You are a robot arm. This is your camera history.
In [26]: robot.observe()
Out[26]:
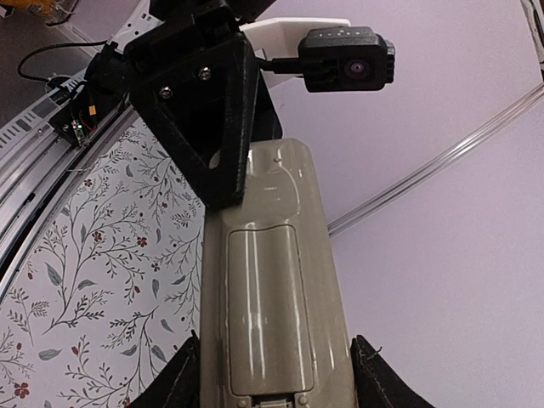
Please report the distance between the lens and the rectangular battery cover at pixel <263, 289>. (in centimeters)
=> ~8.7 cm
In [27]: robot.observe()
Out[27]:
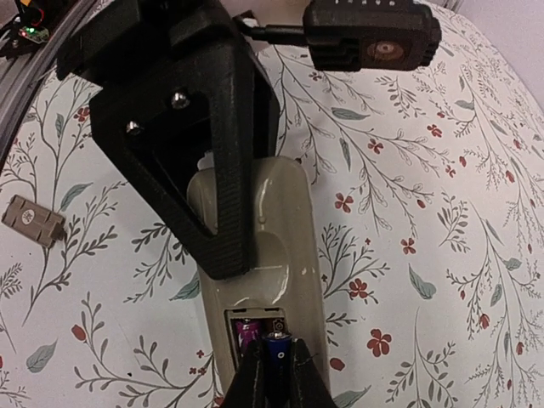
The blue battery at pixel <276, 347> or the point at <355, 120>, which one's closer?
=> The blue battery at pixel <276, 347>
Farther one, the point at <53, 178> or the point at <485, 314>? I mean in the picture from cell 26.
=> The point at <485, 314>
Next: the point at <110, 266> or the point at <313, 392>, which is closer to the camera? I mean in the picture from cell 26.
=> The point at <313, 392>
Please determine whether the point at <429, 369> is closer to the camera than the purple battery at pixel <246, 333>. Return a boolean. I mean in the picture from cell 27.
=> False
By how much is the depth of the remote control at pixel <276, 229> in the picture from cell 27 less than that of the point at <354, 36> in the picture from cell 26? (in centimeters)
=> 3.7 cm
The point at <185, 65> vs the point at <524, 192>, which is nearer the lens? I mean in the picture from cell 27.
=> The point at <185, 65>
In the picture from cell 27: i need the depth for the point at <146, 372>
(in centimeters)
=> ~12.6 cm
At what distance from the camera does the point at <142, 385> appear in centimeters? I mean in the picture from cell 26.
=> ~29.5 cm
